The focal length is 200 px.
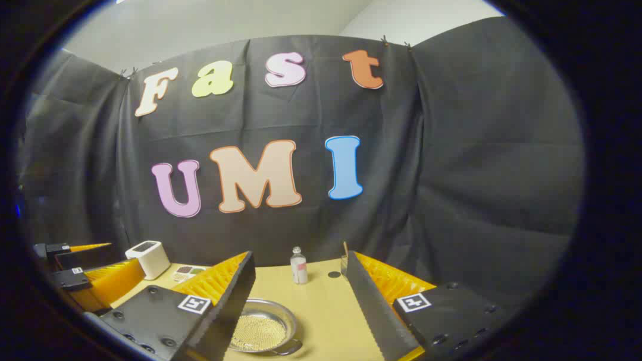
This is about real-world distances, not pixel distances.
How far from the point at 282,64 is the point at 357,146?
0.59 m

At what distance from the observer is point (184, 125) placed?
684 millimetres

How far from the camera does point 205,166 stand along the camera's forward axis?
2.378ft

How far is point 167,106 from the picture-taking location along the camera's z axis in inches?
25.30

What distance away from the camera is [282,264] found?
842mm

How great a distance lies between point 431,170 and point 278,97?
823mm

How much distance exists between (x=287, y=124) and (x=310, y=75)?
0.31 meters

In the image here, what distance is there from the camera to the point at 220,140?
28.86 inches

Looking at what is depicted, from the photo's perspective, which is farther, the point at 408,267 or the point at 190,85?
the point at 408,267

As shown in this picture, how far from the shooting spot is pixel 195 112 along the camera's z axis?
27.27 inches

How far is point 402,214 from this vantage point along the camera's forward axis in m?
0.94

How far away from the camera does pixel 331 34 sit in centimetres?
101.9

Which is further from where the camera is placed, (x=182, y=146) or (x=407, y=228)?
(x=407, y=228)

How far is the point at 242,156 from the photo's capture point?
753 millimetres

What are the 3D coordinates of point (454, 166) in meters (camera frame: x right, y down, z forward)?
(0.597, -0.067, 0.701)

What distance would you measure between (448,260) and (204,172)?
1.24 metres

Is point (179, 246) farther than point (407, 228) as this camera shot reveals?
No

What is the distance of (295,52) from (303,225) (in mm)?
990

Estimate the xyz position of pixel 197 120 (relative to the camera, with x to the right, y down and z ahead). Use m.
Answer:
(-0.555, -0.312, 0.699)

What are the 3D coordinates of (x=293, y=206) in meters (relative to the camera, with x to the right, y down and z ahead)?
(-0.118, 0.128, 0.824)

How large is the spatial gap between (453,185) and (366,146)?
0.46 metres
